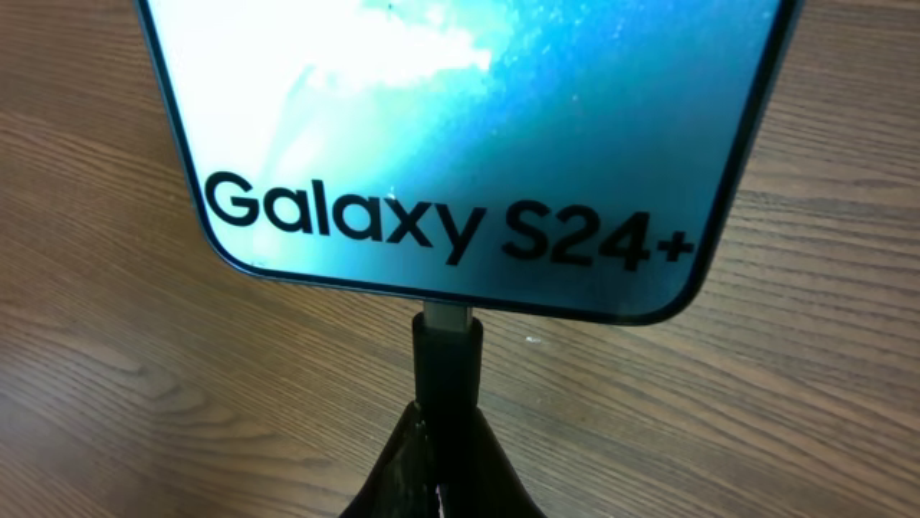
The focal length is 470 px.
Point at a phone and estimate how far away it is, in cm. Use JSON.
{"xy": [470, 151], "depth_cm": 5.7}
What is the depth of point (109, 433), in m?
0.386
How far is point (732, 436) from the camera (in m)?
0.268
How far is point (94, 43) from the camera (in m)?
0.423
